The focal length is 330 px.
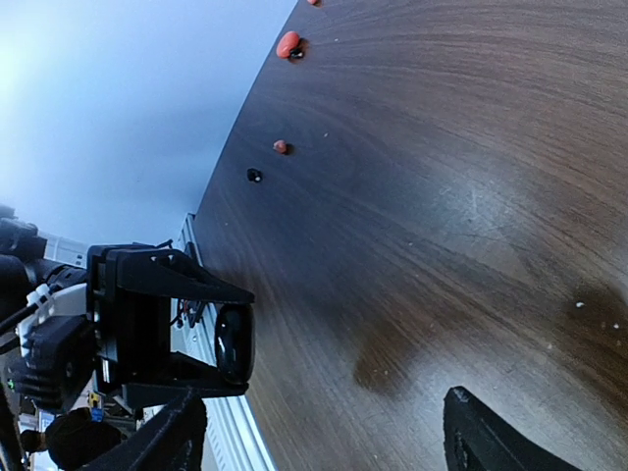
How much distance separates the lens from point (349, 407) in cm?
21.9

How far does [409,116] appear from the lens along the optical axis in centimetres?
24.5

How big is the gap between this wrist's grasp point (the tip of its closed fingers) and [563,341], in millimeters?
119

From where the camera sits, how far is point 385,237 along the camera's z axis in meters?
0.237

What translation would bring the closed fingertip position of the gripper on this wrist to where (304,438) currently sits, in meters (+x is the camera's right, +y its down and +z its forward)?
(-0.014, 0.120, 0.155)

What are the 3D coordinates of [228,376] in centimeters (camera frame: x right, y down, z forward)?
(-5.3, 8.3, 17.7)

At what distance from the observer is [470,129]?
0.196 meters

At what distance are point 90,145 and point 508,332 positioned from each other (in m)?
0.751

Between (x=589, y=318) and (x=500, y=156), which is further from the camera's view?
(x=500, y=156)

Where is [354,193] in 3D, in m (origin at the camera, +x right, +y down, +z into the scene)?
(0.030, -0.033, 0.277)

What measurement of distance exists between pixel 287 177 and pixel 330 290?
0.544 feet

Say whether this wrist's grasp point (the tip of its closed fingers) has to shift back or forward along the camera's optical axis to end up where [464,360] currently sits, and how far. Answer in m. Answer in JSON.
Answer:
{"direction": "forward", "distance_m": 0.072}

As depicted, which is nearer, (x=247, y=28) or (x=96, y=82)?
(x=96, y=82)

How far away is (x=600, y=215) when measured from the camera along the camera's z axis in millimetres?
121

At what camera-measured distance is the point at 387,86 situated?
27.6 centimetres

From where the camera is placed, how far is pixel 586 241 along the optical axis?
0.125 meters

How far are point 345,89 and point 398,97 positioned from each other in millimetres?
88

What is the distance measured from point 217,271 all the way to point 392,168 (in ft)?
1.143

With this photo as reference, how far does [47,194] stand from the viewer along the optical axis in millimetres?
564

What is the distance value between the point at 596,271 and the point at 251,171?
421 mm

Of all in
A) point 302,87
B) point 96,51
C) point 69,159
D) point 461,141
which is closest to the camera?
point 461,141

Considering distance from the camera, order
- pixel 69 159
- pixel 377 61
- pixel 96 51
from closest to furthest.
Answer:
pixel 377 61 < pixel 96 51 < pixel 69 159

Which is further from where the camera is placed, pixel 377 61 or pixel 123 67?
pixel 123 67

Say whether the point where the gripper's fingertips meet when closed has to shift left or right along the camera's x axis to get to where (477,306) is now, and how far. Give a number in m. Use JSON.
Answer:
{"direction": "right", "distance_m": 0.086}

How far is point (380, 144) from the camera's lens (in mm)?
266

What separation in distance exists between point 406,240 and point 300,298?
0.408 ft

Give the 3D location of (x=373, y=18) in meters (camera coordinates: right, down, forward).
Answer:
(0.062, -0.247, 0.324)
